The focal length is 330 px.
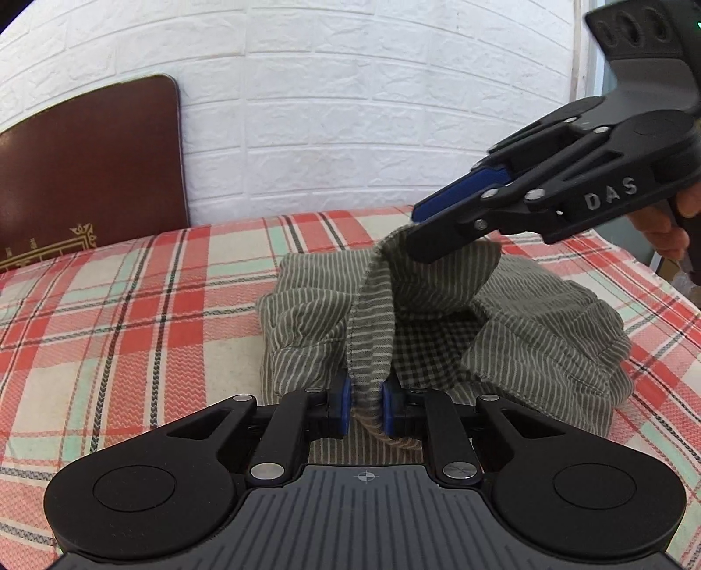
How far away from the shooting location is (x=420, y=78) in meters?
0.461

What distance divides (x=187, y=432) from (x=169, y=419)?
0.150 meters

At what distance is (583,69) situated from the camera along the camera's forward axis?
50.3 cm

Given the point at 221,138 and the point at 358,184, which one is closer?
the point at 221,138

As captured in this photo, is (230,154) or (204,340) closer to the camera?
(204,340)

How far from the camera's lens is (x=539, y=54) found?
0.480 metres

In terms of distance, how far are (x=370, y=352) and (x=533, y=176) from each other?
9.9 centimetres

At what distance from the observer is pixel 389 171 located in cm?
54.1

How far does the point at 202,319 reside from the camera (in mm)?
276

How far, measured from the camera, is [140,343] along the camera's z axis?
0.789 ft

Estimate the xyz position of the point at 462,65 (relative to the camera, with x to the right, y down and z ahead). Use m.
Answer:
(0.179, -0.418, 0.464)

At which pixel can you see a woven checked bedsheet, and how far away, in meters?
[132, 329], 0.254 meters

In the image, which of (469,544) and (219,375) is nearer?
(469,544)

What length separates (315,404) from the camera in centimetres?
10.7

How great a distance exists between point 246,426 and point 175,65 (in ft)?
1.645

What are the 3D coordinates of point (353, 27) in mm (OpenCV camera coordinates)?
(-15, -416, 380)

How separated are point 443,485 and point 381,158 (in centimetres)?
54.1

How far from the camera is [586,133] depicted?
0.113 metres

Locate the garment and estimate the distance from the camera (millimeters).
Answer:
(307,307), 177 millimeters
